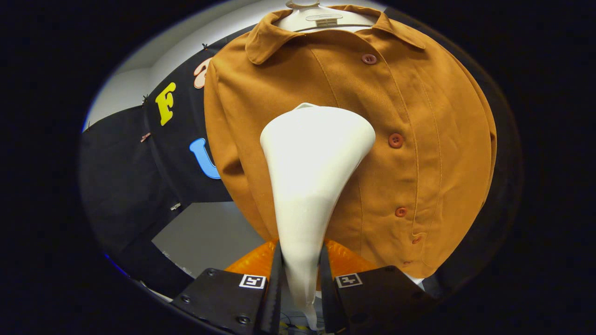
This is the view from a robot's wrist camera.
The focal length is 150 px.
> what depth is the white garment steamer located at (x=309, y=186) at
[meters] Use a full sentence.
Looking through the camera, the white garment steamer located at (x=309, y=186) is about 0.112 meters away.
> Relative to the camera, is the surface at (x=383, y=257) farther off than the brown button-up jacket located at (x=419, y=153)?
Yes
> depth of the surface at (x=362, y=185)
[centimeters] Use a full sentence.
The surface at (x=362, y=185) lies at roughly 15.5 centimeters from the camera.
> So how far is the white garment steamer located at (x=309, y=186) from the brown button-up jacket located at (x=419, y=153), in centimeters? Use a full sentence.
Going straight from the white garment steamer located at (x=309, y=186) to the brown button-up jacket located at (x=419, y=153) covers 11.8 centimeters.
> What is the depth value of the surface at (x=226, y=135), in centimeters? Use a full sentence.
In this image, the depth of the surface at (x=226, y=135) is roughly 17.1 centimeters.
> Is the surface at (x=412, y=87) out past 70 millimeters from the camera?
Yes
